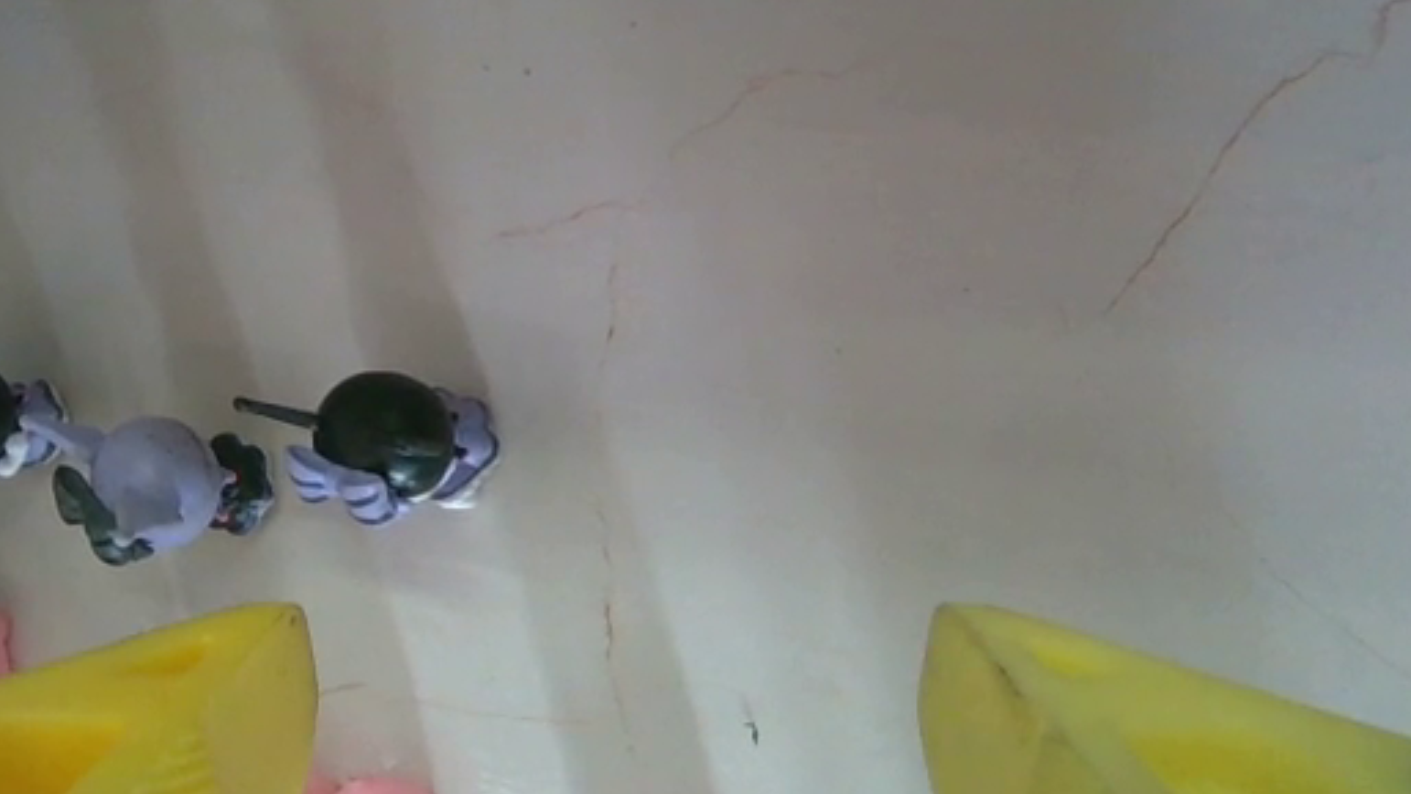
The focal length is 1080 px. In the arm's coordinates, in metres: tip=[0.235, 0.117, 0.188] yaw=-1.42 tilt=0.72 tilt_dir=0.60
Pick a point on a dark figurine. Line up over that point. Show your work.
Dark figurine: pixel (160, 484)
Where the gripper would land: (883, 533)
Error right in the picture ≈ -0.179 m
Error up in the picture ≈ 0.010 m
Picture right, in the arm's axes = (cos(yaw), sin(yaw)) = (cos(-1.42), sin(-1.42)) = (0.150, -0.989)
Picture up, in the arm's axes = (-sin(yaw), cos(yaw)) = (0.989, 0.150)
Move = error right * picture right + error up * picture up = -0.179 * (0.150, -0.989) + 0.010 * (0.989, 0.150) = (-0.017, 0.179) m
Target = tip + move = (0.235, 0.117) + (-0.017, 0.179) = (0.218, 0.296) m
Distance to move = sqrt((-0.017)^2 + 0.179^2) = 0.180 m
Lined up already (within 0.02 m)? 0.180 >= 0.02, so no
